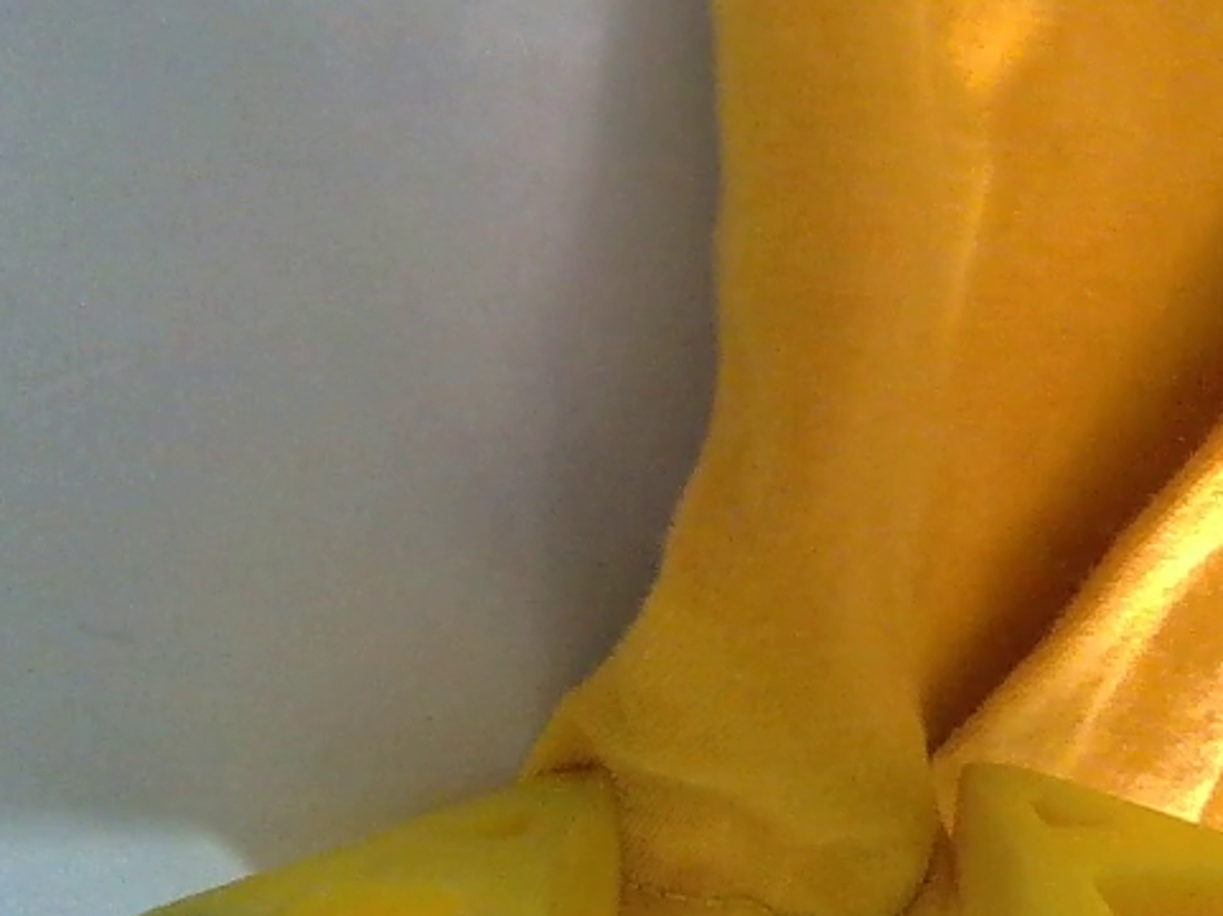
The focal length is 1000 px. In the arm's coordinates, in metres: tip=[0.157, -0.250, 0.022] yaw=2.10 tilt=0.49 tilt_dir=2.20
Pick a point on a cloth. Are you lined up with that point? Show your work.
Cloth: pixel (1135, 471)
Spot straight below the gripper: (778, 816)
Gap right in the picture: about 0.040 m
Gap up in the picture: about 0.027 m
Picture right, in the arm's axes = (cos(yaw), sin(yaw)) = (cos(2.10), sin(2.10)) = (-0.505, 0.863)
Picture up, in the arm's axes = (-sin(yaw), cos(yaw)) = (-0.863, -0.505)
Move = gap right * picture right + gap up * picture up = 0.040 * (-0.505, 0.863) + 0.027 * (-0.863, -0.505) = (-0.044, 0.021) m
Goal = tip + move = (0.157, -0.250) + (-0.044, 0.021) = (0.113, -0.229) m
Length of the move = sqrt((-0.044)^2 + 0.021^2) = 0.049 m
Lined up (within 0.02 m)? 0.049 >= 0.02, so no
